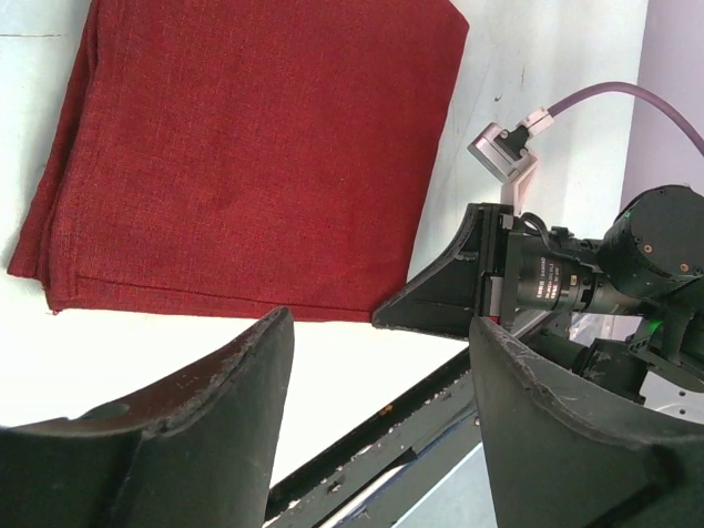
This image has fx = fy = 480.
Horizontally, the red cloth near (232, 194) is offset from the gripper to the left.
Only counting the approach direction, the red cloth is forward of the fingertip plane by 12.5 centimetres.
